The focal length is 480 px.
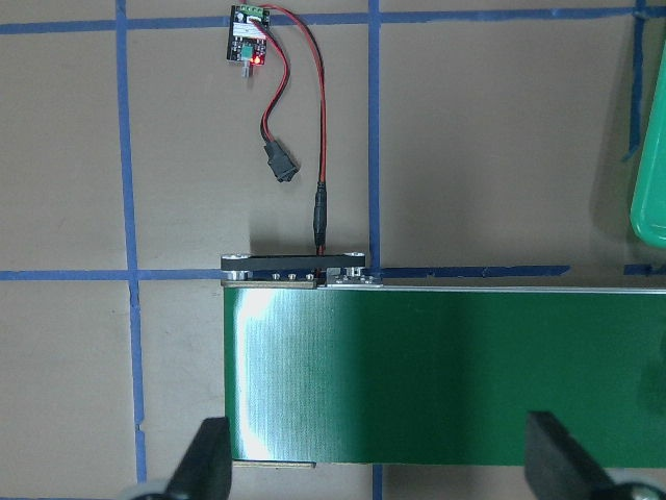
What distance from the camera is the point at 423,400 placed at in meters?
0.401

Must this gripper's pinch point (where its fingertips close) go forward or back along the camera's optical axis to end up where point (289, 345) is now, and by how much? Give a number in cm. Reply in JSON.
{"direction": "forward", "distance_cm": 24.2}

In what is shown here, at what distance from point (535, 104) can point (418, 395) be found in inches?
11.22

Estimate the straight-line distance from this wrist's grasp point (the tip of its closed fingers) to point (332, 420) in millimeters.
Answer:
259

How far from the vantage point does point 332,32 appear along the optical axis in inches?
17.67

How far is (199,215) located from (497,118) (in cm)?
29.8

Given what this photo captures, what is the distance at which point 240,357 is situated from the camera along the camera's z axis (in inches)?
15.93

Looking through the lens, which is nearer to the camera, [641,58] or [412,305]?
[412,305]

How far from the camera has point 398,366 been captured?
15.75 inches

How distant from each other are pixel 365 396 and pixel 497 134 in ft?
0.876

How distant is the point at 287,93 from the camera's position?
455 millimetres

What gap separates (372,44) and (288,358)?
29.5 centimetres

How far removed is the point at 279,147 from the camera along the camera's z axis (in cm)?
44.9

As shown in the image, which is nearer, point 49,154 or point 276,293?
point 276,293

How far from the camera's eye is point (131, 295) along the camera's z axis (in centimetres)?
47.7

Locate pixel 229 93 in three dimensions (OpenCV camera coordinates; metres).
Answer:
(-0.101, -0.150, 0.457)

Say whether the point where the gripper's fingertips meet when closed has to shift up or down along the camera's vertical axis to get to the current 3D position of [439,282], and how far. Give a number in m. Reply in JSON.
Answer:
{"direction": "up", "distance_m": 0.028}

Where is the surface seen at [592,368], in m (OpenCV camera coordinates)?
(0.210, 0.095, 0.394)

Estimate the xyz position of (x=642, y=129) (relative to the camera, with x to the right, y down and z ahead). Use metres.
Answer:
(0.285, -0.114, 0.447)

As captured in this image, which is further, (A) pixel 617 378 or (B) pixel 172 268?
(B) pixel 172 268

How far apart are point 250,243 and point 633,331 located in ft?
1.120

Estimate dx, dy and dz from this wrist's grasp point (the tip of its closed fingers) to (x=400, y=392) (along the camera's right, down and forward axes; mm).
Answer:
(41, 59, 241)

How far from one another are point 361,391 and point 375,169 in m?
0.203

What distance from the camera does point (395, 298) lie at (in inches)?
15.59

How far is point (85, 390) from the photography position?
0.487 meters
